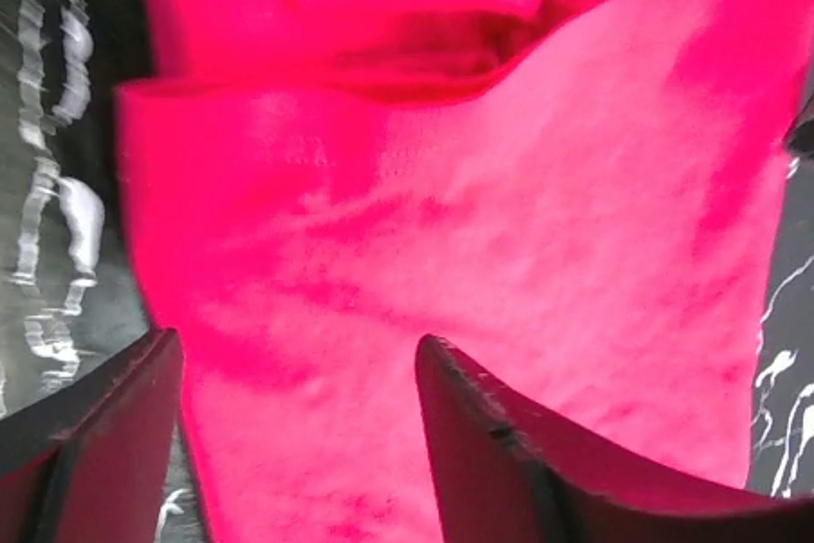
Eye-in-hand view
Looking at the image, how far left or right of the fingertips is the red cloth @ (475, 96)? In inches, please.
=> About 1.8 inches to the right.
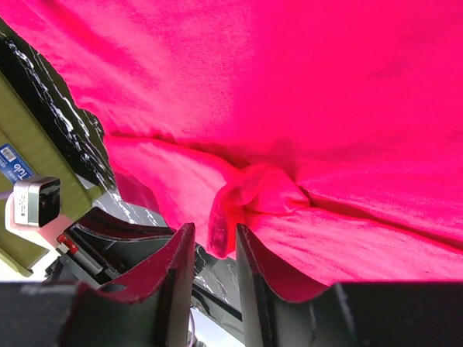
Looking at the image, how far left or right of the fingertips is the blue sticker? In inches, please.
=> About 10.6 inches to the left.
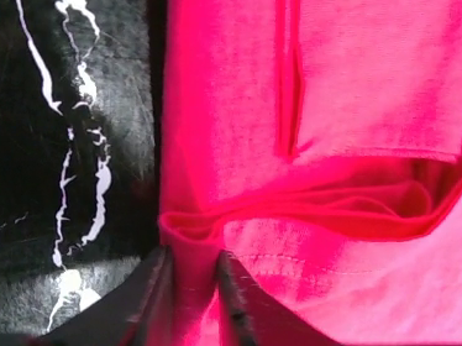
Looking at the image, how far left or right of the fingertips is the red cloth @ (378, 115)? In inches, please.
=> About 2.3 inches to the right.
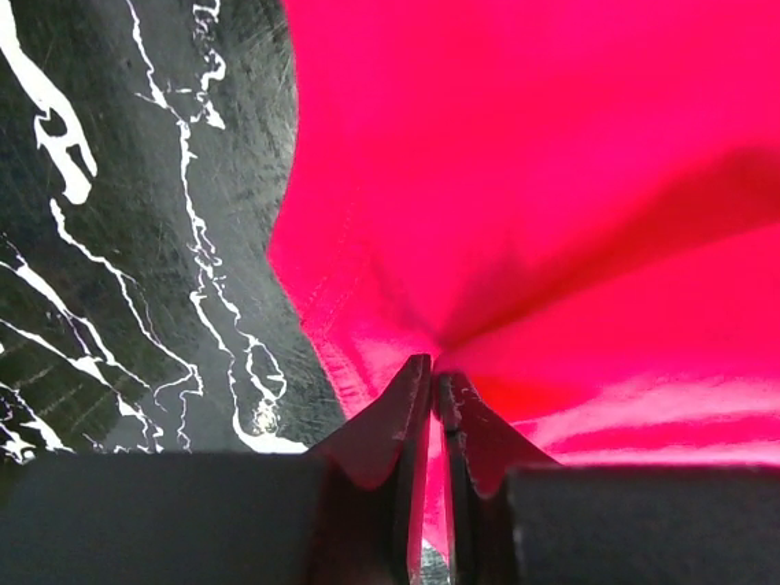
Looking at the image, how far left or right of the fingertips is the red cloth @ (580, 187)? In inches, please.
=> About 1.5 inches to the right.
